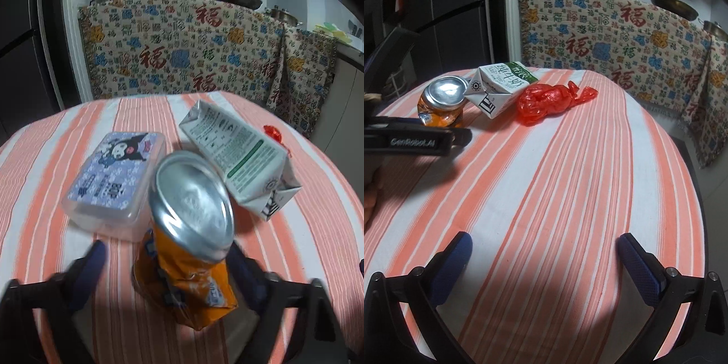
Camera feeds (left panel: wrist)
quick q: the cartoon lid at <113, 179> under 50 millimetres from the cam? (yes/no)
No.
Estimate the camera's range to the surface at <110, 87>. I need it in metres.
~0.664 metres.
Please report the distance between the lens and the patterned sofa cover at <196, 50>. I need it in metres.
~0.592 metres.
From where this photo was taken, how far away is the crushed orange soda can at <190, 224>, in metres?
~0.052 metres.
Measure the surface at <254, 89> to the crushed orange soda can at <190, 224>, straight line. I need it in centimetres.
~97.1 centimetres.
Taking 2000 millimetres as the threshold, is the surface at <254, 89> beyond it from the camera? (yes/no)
No.
